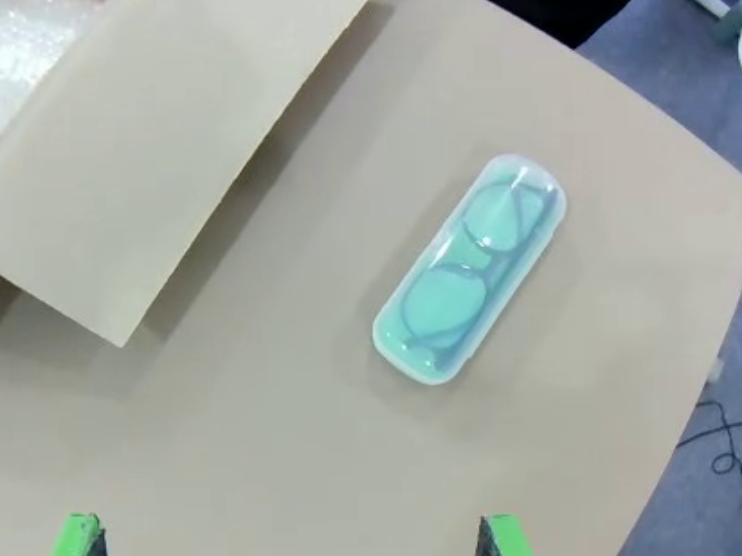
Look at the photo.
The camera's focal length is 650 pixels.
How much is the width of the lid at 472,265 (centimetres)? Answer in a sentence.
From the image, the width of the lid at 472,265 is estimated at 6.2 centimetres.
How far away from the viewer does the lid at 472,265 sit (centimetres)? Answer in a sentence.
The lid at 472,265 is at a depth of 39.7 centimetres.
